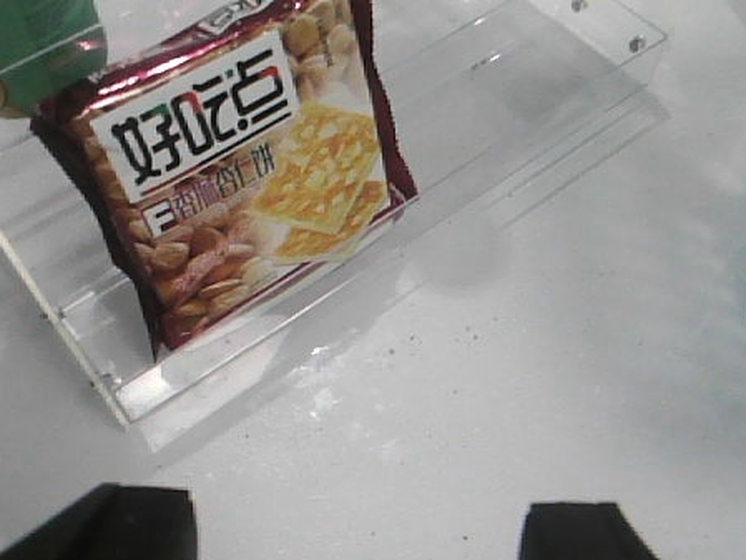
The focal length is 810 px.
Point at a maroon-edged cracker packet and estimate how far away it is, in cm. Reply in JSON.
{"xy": [233, 158], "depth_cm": 32.7}
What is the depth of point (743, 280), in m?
0.405
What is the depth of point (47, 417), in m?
0.369
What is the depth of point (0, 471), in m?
0.356
